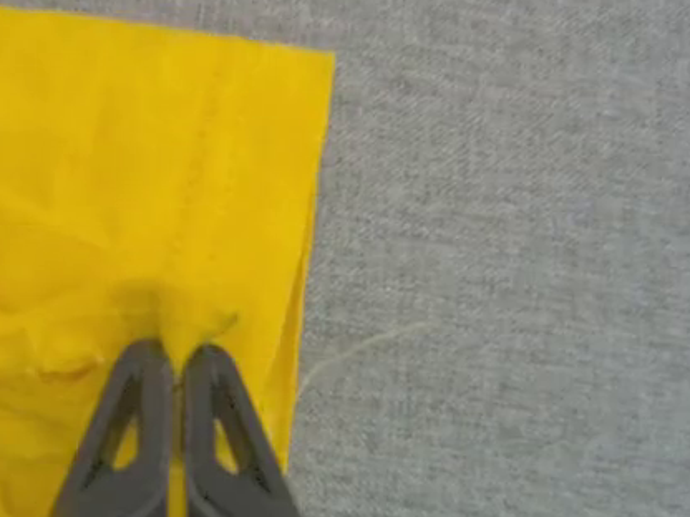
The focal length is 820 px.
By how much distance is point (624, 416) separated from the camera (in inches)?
5.42

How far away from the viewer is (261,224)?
121 mm

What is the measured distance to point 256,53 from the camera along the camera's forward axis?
0.131m

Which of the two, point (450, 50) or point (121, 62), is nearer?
point (121, 62)

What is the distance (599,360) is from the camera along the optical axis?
139mm

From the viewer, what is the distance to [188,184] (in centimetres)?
11.9

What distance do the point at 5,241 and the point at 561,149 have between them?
0.298ft

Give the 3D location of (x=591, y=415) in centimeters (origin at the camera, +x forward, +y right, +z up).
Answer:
(13.6, 3.6, -2.4)

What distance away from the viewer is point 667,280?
0.146 m

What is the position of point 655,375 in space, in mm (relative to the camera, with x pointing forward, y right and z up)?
(141, 47, -18)

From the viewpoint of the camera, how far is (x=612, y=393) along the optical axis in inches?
5.44

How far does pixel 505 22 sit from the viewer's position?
0.494 ft

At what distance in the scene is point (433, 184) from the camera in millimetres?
138

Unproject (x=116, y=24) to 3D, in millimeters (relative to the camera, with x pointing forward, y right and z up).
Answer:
(125, -35, 37)

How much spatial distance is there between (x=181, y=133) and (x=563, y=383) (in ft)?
0.228

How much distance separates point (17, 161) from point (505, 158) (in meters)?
0.078

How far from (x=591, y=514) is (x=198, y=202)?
0.074 m

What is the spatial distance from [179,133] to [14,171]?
2.5cm

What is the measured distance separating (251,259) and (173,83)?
3.0 centimetres

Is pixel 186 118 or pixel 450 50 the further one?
pixel 450 50
